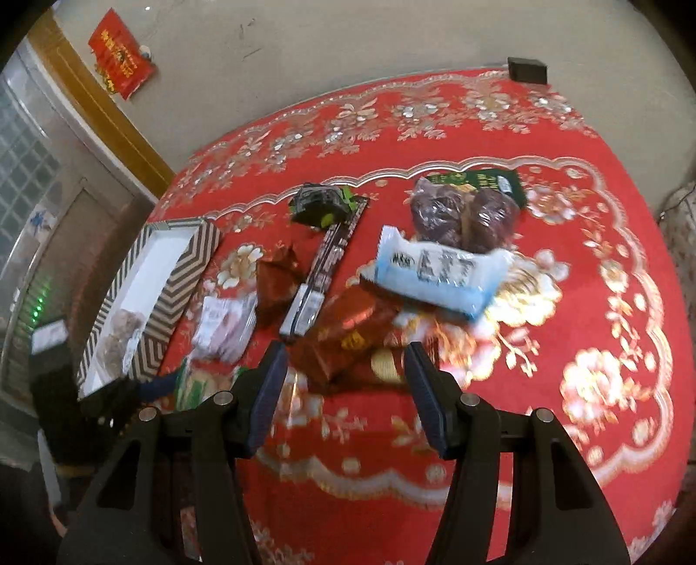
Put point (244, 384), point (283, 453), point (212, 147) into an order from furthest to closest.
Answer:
1. point (212, 147)
2. point (283, 453)
3. point (244, 384)

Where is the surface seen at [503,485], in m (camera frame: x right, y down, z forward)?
(0.089, 0.112, 0.098)

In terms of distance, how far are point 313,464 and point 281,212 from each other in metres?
0.241

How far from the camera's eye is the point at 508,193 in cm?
17.2

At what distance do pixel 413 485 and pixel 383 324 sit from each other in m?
0.099

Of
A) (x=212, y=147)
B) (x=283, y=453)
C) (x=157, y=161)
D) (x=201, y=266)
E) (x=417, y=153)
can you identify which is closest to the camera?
(x=283, y=453)

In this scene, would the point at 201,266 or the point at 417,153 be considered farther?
the point at 201,266

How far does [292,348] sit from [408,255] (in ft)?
0.345

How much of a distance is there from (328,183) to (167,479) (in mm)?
281

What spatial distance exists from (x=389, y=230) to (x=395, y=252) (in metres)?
0.019

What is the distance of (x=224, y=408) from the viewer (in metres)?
0.069

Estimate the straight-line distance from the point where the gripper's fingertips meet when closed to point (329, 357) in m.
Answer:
0.021

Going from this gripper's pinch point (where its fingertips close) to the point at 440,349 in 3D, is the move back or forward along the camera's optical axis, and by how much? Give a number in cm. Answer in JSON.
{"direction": "forward", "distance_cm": 2.4}

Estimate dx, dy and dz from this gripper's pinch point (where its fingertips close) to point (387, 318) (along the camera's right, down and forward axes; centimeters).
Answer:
(2.3, -1.8, 2.1)

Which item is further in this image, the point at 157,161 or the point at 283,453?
the point at 157,161

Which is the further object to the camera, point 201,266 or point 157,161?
point 157,161

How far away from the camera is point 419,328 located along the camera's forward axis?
0.542ft

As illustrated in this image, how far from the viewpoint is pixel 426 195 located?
160 millimetres

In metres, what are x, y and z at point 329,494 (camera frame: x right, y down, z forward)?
(-0.009, 0.131, 0.130)

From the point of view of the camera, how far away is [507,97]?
254 millimetres

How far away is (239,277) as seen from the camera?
252mm

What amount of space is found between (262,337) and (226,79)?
1.923 ft

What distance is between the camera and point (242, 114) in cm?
51.5

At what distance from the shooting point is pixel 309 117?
1.299ft

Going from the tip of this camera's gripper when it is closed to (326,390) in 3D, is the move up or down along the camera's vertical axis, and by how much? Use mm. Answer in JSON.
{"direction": "down", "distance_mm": 32}

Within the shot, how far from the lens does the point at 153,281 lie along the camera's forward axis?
0.322 meters

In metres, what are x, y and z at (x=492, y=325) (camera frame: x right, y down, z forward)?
(0.092, 0.025, 0.147)
